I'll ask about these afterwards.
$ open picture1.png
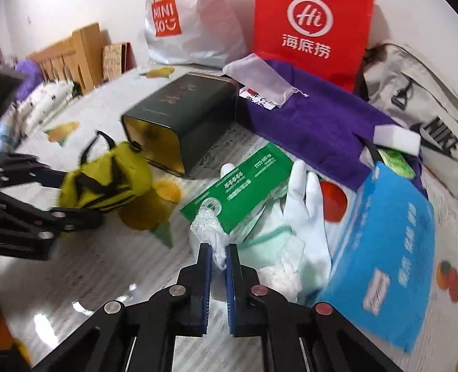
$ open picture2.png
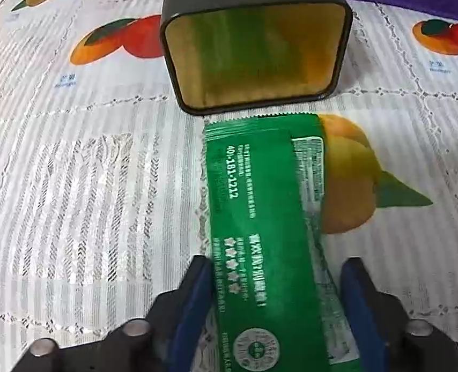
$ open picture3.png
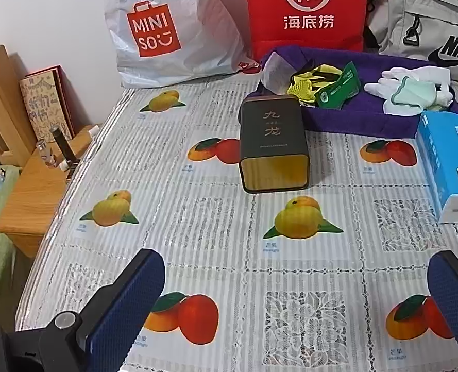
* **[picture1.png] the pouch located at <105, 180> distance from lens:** 16.1 cm.
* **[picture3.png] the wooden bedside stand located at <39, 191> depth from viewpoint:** 72.7 cm.
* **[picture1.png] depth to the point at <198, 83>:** 21.7 cm.
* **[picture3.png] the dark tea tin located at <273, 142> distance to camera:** 35.5 cm.
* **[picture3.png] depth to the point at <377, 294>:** 27.7 cm.
